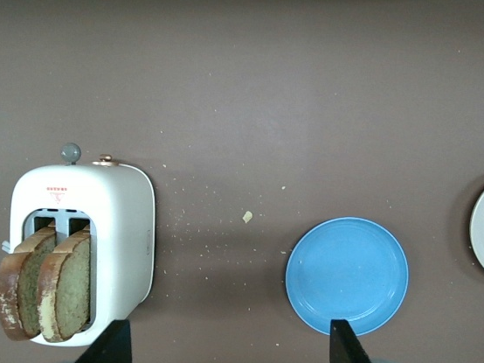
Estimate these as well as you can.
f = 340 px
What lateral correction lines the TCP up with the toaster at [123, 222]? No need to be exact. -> left 15 cm
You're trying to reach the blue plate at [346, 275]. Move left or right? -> right
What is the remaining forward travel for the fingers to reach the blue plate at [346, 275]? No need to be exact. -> 39 cm
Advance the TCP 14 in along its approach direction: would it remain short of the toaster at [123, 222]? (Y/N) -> N
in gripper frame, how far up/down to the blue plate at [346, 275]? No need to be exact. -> down 10 cm
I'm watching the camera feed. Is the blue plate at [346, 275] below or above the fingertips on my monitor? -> above
